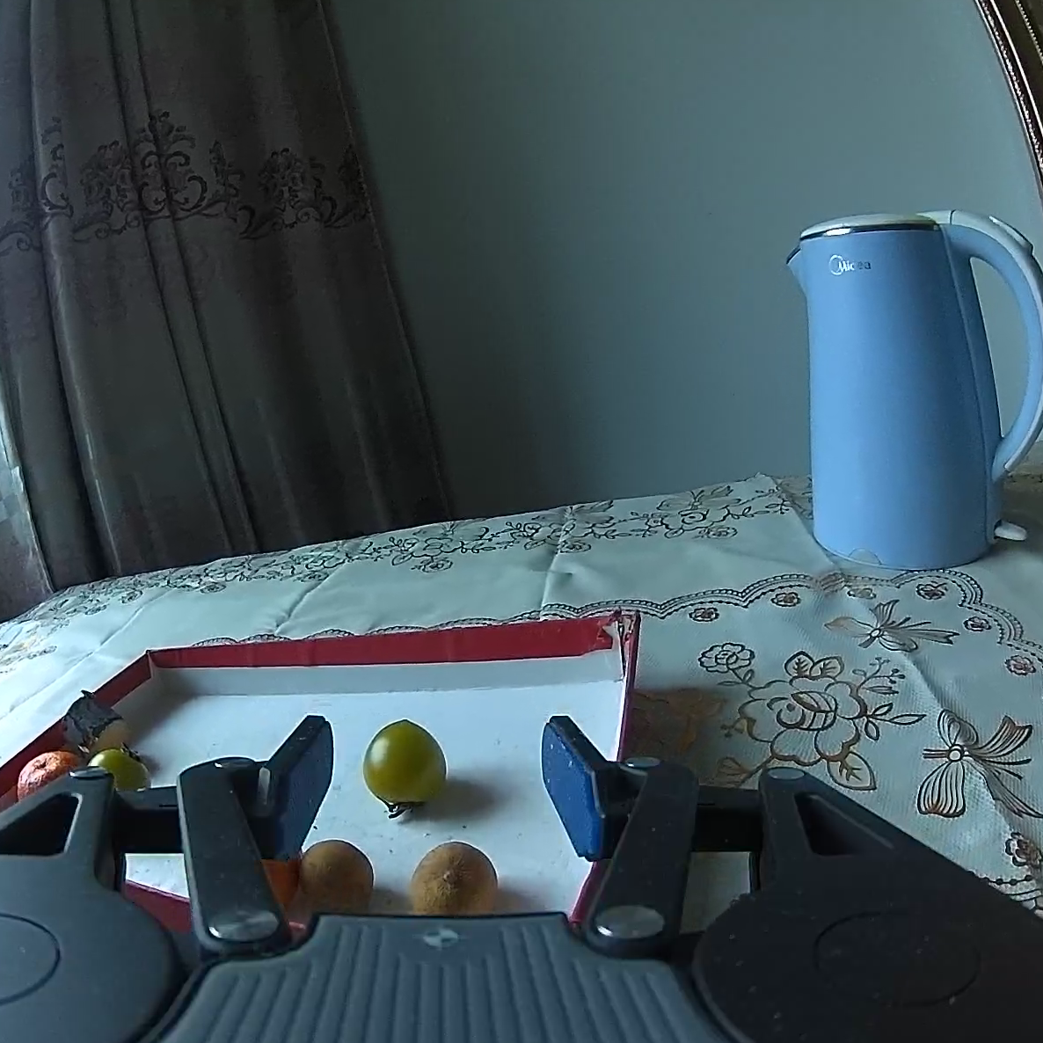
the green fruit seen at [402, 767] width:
3.4 centimetres
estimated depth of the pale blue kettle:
33.3 centimetres
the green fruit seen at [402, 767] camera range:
25.8 centimetres
